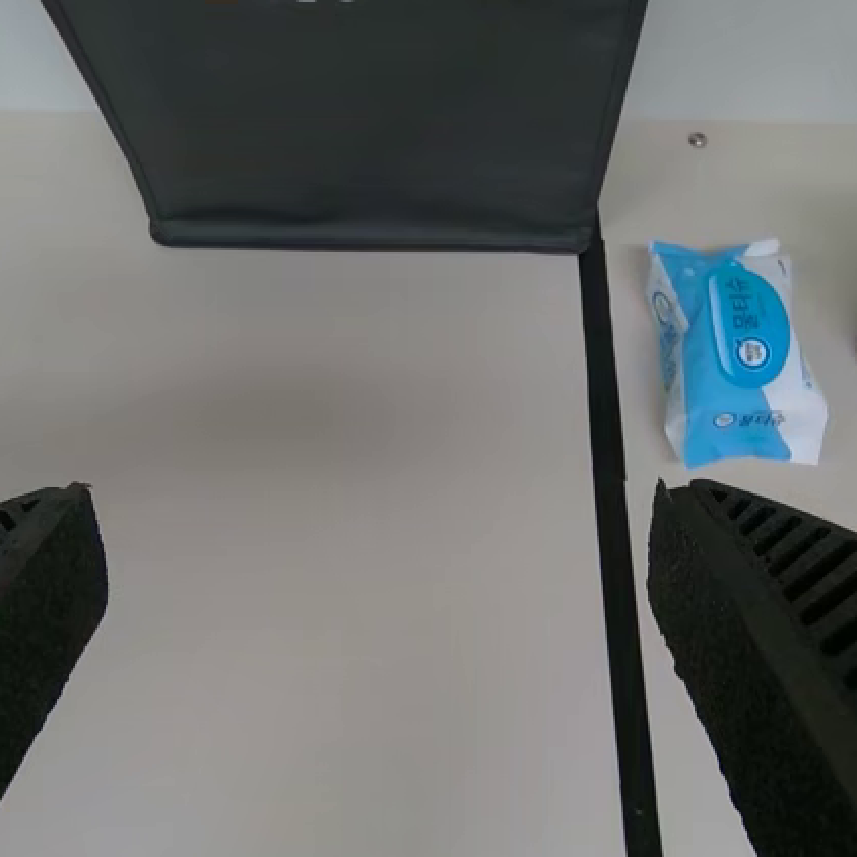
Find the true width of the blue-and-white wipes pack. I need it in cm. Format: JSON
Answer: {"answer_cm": 7.3}
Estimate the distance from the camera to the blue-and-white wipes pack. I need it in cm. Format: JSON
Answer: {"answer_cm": 44.1}
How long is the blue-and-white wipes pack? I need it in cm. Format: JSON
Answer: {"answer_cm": 12.3}
